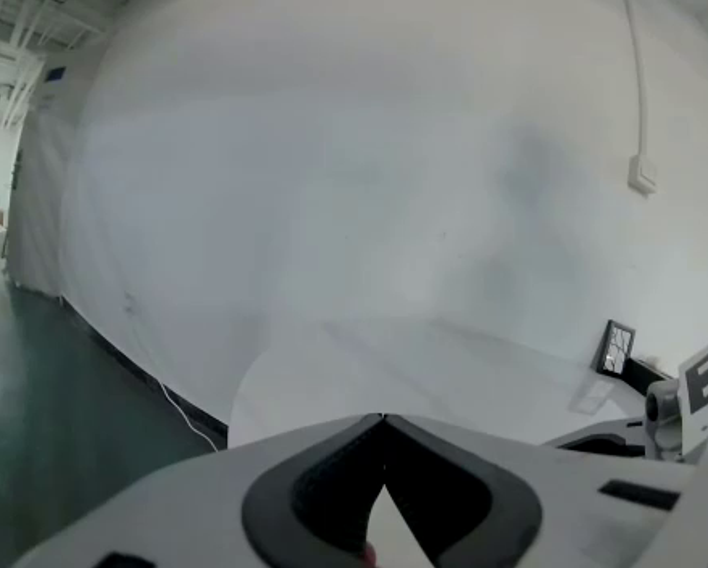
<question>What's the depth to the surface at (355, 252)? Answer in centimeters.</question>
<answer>63.8 centimeters.</answer>
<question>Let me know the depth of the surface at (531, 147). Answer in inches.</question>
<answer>19.1 inches.</answer>
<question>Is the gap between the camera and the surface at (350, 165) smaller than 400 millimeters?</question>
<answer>No.</answer>
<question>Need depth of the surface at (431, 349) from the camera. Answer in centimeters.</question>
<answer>41.0 centimeters.</answer>
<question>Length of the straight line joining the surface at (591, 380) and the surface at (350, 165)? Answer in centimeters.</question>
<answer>82.1 centimeters.</answer>
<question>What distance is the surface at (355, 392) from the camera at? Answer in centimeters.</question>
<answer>24.4 centimeters.</answer>
